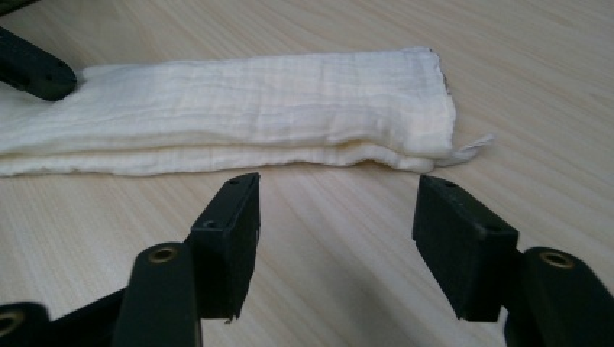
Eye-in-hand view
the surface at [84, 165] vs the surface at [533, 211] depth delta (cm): 2.9
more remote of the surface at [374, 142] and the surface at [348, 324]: surface at [374, 142]
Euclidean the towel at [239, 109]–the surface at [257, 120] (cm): 1.5
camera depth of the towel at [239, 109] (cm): 18.0
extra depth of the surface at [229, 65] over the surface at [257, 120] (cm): 2.7
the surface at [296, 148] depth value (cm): 17.6
